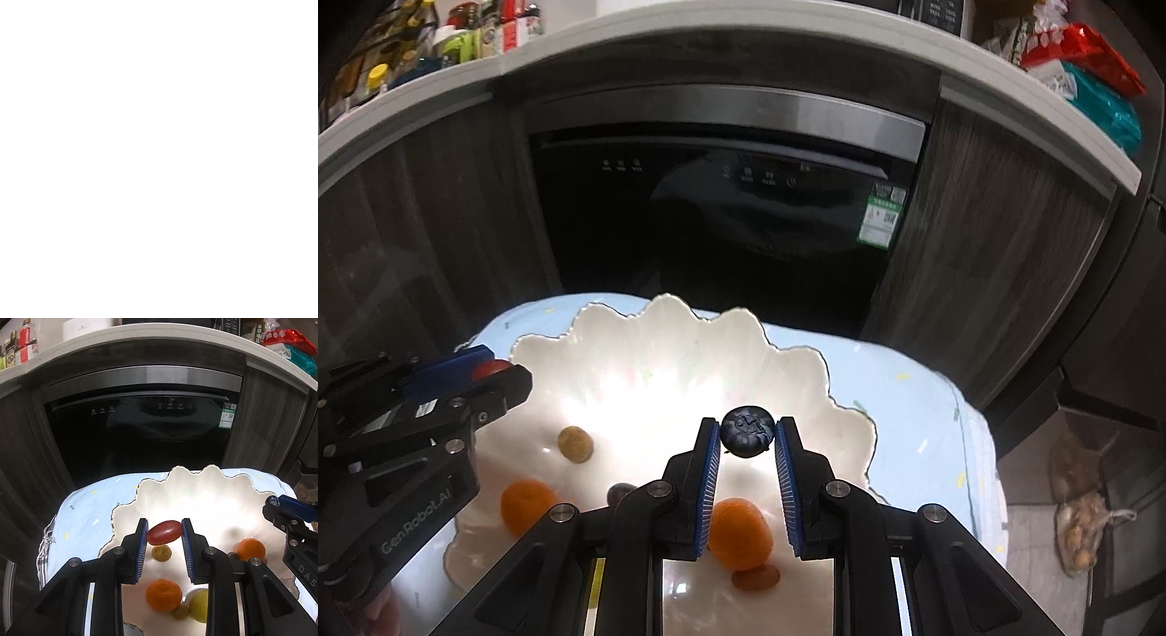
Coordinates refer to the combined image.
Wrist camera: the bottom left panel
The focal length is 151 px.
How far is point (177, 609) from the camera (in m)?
0.136
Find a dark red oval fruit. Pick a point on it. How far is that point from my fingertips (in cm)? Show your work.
Where the fingertips would meet: at (164, 523), depth ≈ 13.1 cm
Dark red oval fruit: at (164, 534), depth ≈ 11.0 cm
Ahead = object depth − fingertip depth = 11.0 − 13.1 = -2.1 cm
Right of the fingertips ≈ 0.0 cm
Down from the fingertips ≈ 0.4 cm
Total distance = √(ahead² + right² + down²) = √((-2.1)² + 0.0² + 0.4²) = 2.1 cm
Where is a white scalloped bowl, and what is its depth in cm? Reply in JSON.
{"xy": [214, 494], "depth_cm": 25.6}
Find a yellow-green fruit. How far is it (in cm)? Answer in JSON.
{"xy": [200, 602], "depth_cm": 12.8}
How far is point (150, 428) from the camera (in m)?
0.418
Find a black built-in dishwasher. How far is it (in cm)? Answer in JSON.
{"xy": [147, 425], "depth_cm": 40.9}
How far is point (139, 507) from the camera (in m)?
0.212
